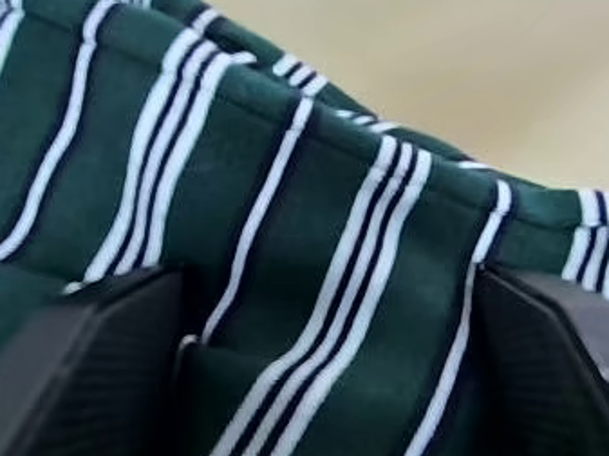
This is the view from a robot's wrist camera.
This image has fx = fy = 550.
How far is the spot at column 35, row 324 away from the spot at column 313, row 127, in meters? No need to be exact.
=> 0.06
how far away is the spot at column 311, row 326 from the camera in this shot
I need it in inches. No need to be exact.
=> 4
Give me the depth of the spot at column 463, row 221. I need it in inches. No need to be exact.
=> 4
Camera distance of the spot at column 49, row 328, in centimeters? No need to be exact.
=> 7
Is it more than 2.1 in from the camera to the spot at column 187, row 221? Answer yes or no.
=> Yes.
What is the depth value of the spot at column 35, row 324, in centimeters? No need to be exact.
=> 7
